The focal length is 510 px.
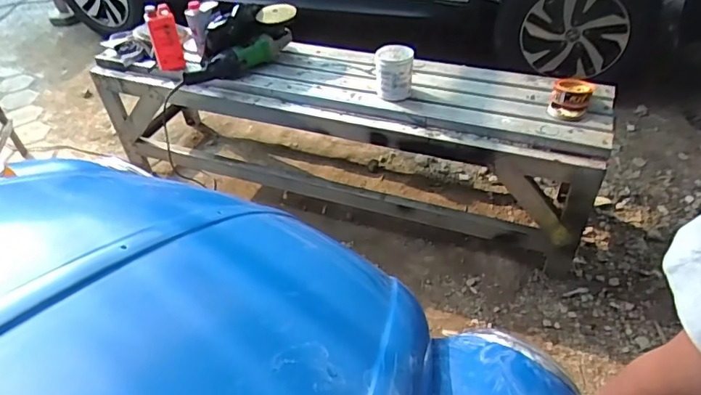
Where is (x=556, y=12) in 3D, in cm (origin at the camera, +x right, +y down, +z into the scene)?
(75.9, -67.9, 186.2)

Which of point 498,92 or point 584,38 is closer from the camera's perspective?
point 498,92

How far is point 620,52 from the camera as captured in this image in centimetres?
196.5

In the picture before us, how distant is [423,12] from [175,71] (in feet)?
3.366

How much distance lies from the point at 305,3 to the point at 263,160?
2.424ft

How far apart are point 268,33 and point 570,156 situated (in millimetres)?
1004

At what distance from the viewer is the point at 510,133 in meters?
1.363

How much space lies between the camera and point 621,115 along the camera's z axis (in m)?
2.003

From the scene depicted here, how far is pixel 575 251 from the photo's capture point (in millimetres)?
1654

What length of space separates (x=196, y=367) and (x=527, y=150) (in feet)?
3.474

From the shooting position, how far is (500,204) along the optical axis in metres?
1.833

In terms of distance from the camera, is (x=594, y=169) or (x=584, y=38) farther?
(x=584, y=38)

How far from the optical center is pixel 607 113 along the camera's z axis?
4.426 ft

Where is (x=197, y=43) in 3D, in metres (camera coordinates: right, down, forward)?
(-0.529, -0.534, 1.754)

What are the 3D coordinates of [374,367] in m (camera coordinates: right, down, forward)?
(0.029, 0.205, 0.614)

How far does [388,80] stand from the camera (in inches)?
58.14

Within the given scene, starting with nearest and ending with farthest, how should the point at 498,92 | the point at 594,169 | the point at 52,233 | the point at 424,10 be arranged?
the point at 52,233
the point at 594,169
the point at 498,92
the point at 424,10

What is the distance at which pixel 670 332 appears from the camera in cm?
144.3

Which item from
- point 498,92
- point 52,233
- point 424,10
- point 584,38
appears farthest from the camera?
point 424,10

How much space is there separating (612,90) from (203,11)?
1.257m

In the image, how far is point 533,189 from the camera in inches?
56.31

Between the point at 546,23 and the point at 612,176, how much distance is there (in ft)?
2.022

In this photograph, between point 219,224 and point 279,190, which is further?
point 279,190
